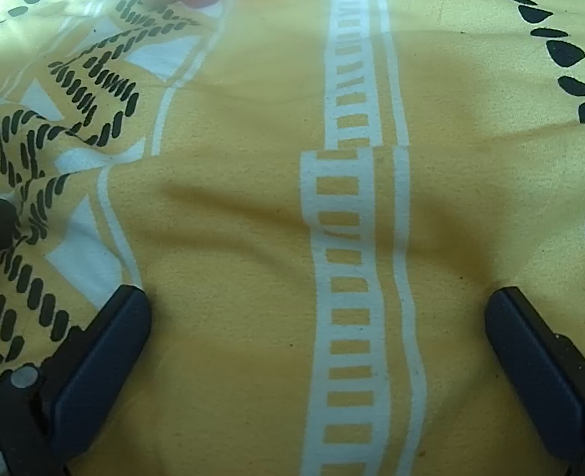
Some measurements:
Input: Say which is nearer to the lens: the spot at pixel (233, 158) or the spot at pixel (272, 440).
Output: spot at pixel (272, 440)
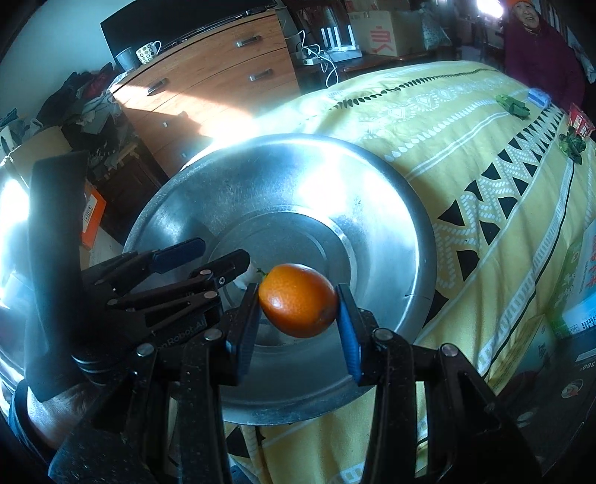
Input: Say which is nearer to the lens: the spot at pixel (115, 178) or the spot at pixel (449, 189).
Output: spot at pixel (449, 189)
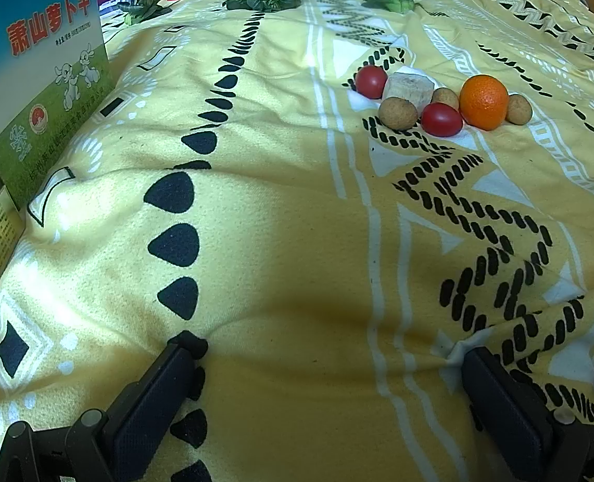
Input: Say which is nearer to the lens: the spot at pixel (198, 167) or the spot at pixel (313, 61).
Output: spot at pixel (198, 167)
